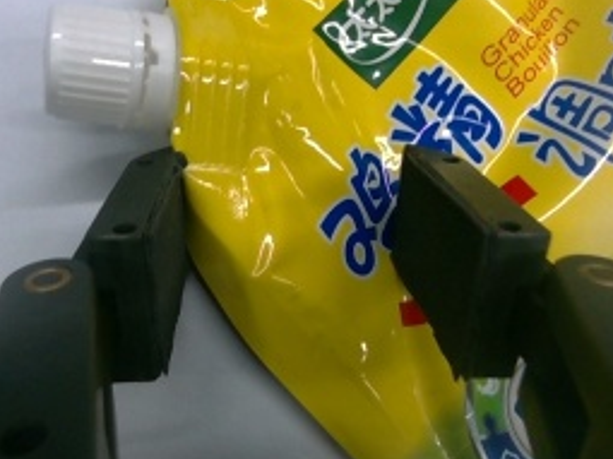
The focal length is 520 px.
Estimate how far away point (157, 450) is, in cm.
9.4
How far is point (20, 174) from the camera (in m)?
0.10
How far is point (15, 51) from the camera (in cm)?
10.5
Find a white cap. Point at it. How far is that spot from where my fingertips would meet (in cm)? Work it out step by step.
Where the fingertips would meet: pixel (282, 196), depth ~ 10.8 cm
White cap: pixel (111, 46), depth ~ 9.4 cm
Ahead = object depth - fingertip depth = 9.4 - 10.8 = -1.4 cm
Right of the fingertips ~ -3.1 cm
Down from the fingertips ~ -2.6 cm
Straight-line distance = sqrt(ahead**2 + right**2 + down**2) = sqrt((-1.4)**2 + (-3.1)**2 + (-2.6)**2) = 4.3 cm
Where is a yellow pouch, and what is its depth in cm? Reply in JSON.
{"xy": [551, 54], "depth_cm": 10.6}
